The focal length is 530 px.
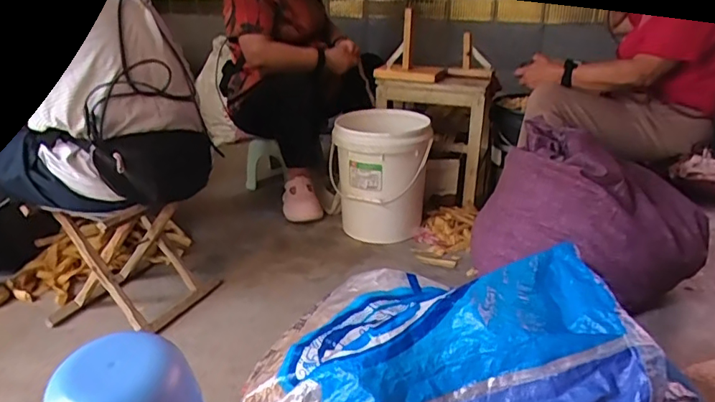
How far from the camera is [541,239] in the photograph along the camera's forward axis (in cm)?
121.6

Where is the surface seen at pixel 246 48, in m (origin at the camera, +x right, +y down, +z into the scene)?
(-0.336, -0.462, 1.603)

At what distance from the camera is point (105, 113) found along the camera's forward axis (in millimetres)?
1033

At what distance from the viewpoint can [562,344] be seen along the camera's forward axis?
0.641 m

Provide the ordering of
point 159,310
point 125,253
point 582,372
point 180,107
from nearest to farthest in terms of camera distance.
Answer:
1. point 582,372
2. point 180,107
3. point 159,310
4. point 125,253

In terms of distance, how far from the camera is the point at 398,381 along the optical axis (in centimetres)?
66.1

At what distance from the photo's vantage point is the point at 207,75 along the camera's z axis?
248.9cm

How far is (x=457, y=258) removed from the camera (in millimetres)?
1495

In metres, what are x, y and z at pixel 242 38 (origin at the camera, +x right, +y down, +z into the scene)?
(-0.349, -0.492, 1.603)

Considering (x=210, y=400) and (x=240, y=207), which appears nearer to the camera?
(x=210, y=400)

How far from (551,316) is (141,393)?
0.589 metres

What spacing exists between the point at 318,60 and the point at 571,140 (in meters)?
0.753

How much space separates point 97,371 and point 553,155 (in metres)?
1.150

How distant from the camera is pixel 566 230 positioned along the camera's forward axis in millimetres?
1198

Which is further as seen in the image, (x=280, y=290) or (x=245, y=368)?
(x=280, y=290)

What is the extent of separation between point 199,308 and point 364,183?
1.817ft

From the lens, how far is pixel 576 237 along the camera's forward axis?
3.912 ft

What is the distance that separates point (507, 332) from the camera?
0.655m

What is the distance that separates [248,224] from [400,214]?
0.487 m

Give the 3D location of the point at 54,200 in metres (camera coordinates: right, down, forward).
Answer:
(-0.628, -0.001, 1.095)

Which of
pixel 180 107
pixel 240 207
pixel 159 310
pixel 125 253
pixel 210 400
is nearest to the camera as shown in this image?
pixel 210 400

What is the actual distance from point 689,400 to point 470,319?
0.361 m
